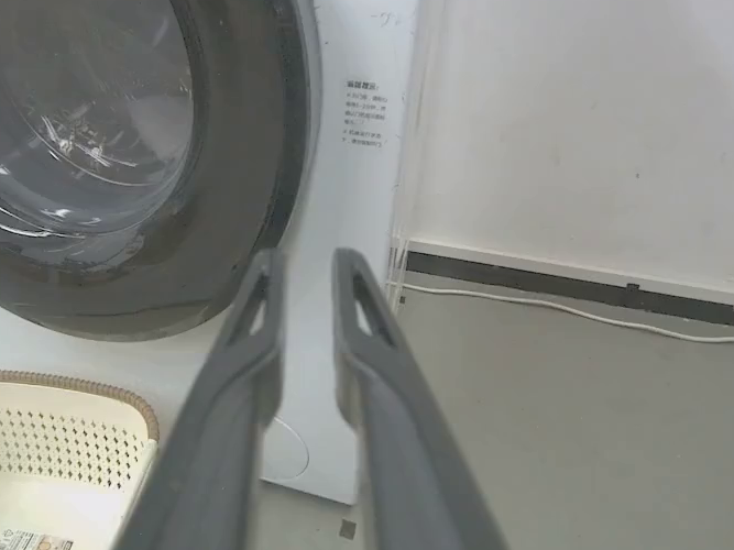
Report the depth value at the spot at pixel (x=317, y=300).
It's 46.5 centimeters away.

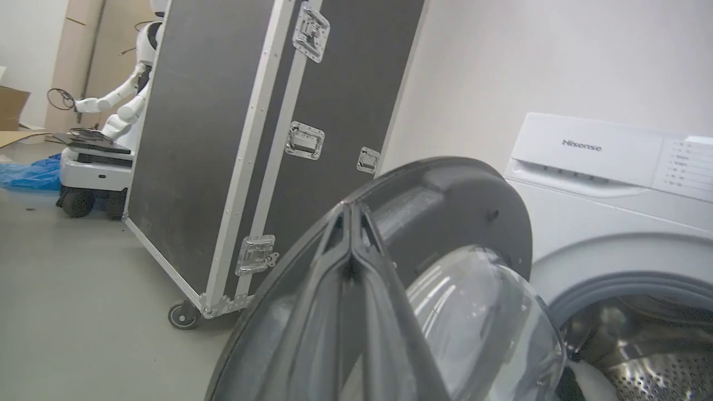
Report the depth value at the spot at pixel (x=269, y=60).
It's 70.0 centimeters away.

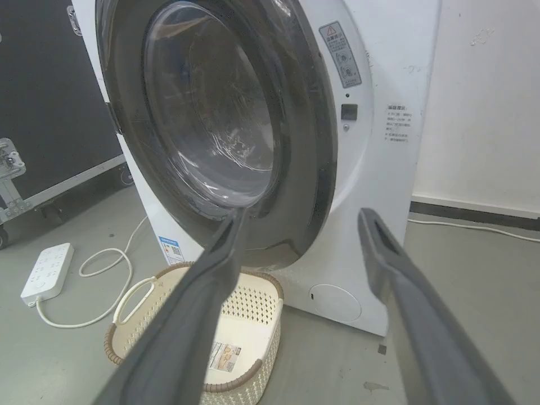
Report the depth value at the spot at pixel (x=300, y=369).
It's 55.3 centimeters away.

